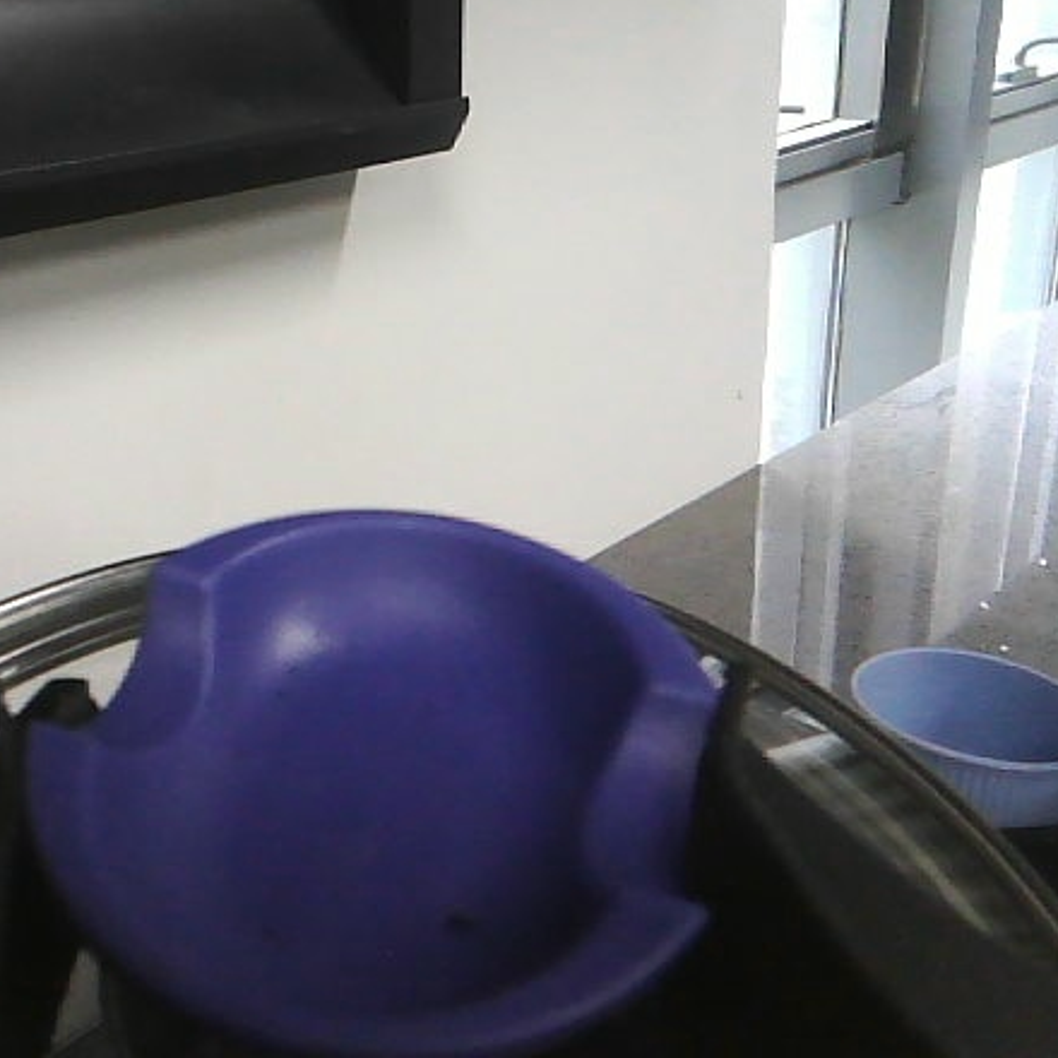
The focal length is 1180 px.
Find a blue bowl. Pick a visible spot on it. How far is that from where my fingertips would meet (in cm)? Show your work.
Where the fingertips would meet: pixel (374, 769), depth ≈ 11.6 cm
Blue bowl: pixel (369, 811), depth ≈ 10.5 cm
Ahead = object depth - fingertip depth = 10.5 - 11.6 = -1.1 cm
Right of the fingertips ≈ 0.0 cm
Down from the fingertips ≈ 0.1 cm
Total distance = √(ahead² + right² + down²) = √((-1.1)² + 0.0² + 0.1²) = 1.1 cm
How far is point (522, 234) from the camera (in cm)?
67.9
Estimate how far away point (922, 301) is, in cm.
165.7
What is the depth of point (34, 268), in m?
0.49
